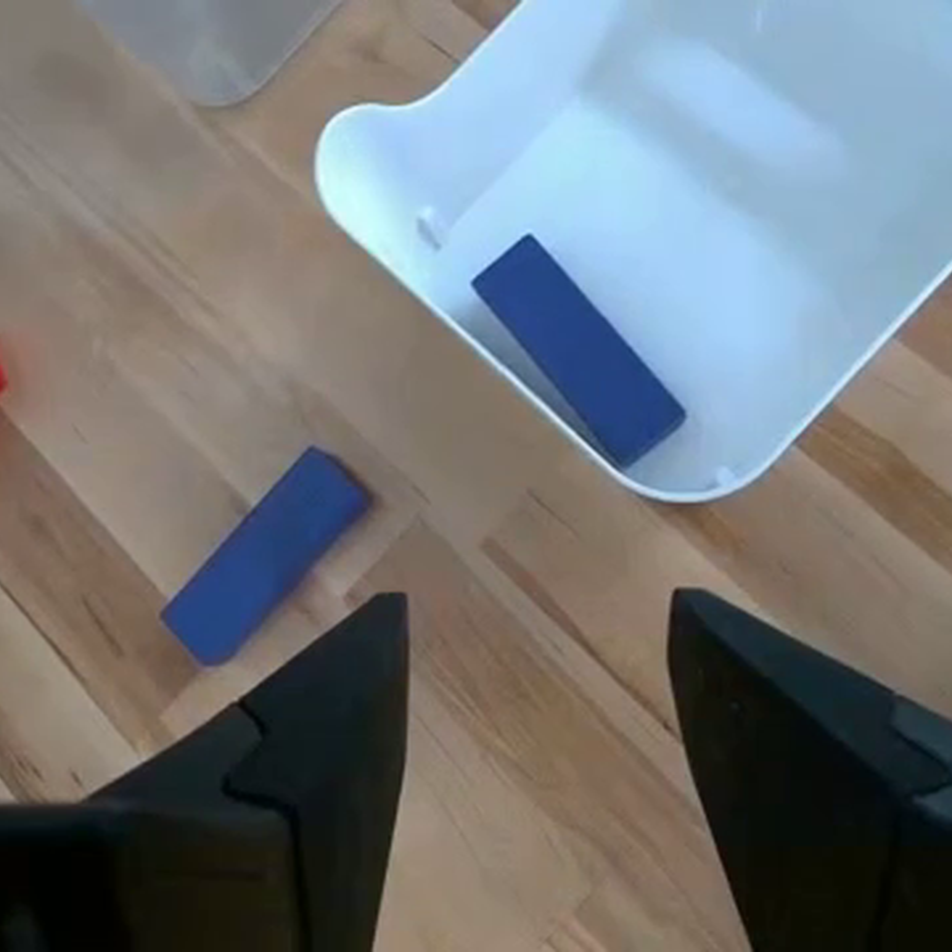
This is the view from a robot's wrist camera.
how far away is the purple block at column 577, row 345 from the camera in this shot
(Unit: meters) The camera is separated from the purple block at column 577, row 345 by 0.260 m.
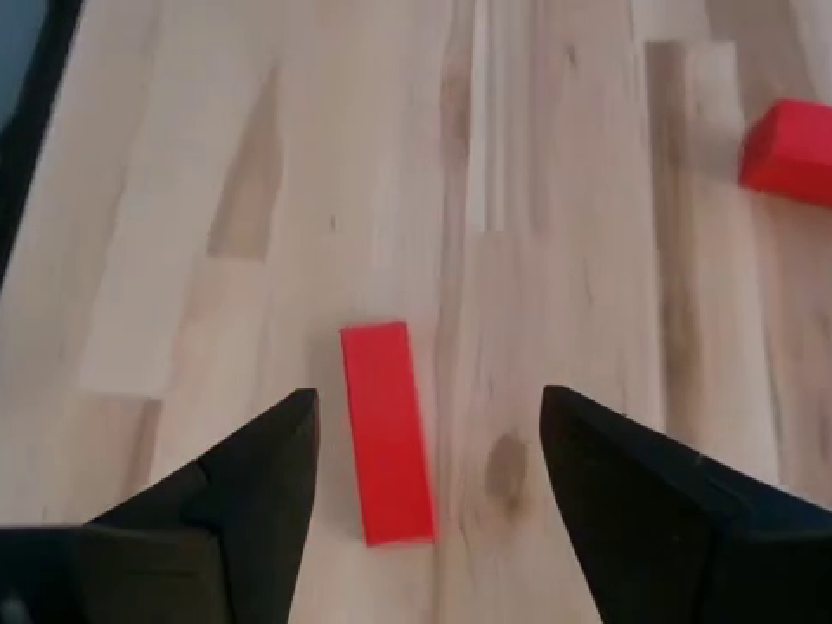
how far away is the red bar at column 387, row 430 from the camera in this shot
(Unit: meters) The camera is separated from the red bar at column 387, row 430 by 0.231 m.
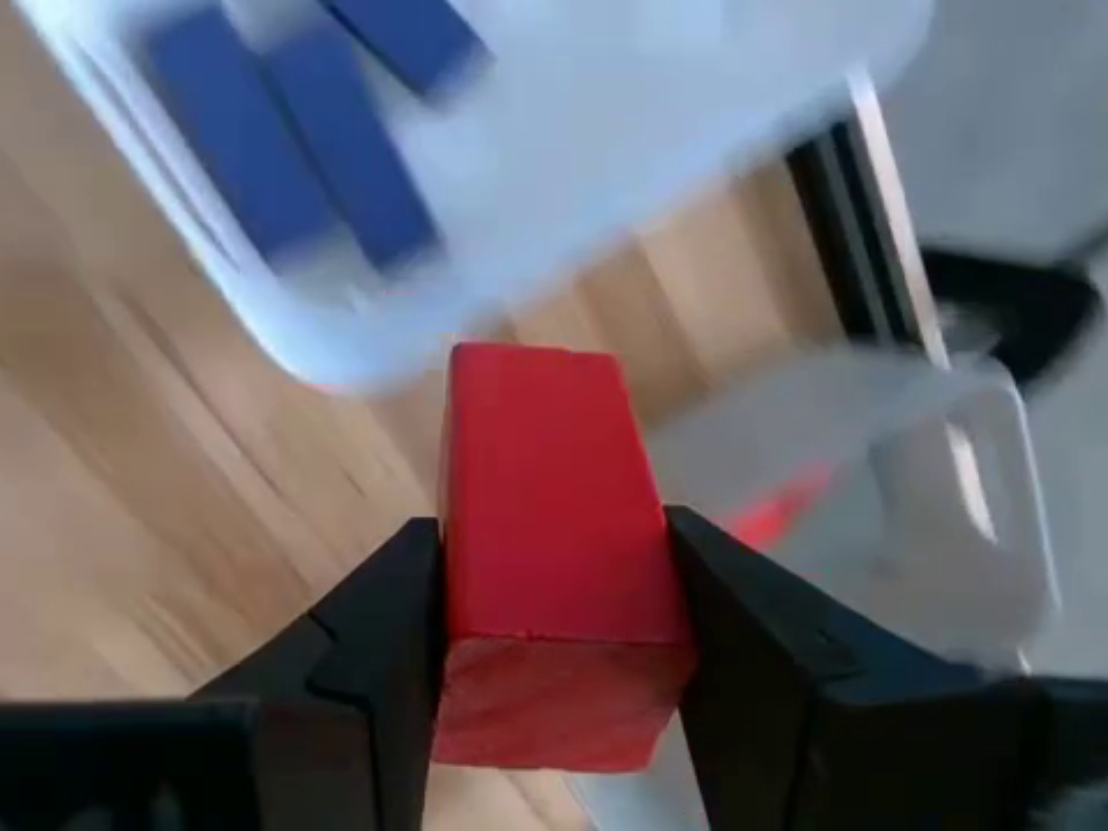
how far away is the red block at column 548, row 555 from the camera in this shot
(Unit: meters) The camera is separated from the red block at column 548, row 555 by 0.089 m.
